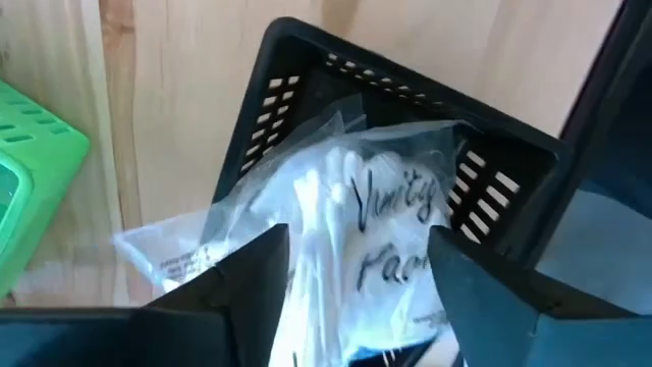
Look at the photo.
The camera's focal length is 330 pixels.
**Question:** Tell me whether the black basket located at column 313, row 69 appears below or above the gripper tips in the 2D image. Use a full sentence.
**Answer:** The black basket located at column 313, row 69 appears above the gripper tips in the 2D image.

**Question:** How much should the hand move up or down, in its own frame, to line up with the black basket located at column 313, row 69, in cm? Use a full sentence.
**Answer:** The gripper's vertical error to the black basket located at column 313, row 69, expressed in its own frame, is 5.4 centimetres up.

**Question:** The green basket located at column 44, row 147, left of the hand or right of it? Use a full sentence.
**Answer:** In the photo, the green basket located at column 44, row 147 is found to the left of the gripper.

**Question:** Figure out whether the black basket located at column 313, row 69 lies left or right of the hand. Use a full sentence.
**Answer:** Horizontally, the black basket located at column 313, row 69 is offset from the gripper to the left.

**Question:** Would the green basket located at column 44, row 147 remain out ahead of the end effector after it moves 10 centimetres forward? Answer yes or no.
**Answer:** No.

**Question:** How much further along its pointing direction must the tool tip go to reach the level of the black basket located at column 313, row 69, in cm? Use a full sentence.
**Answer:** The along-axis distance from the fingertips to the black basket located at column 313, row 69 works out to 7.3 centimetres.

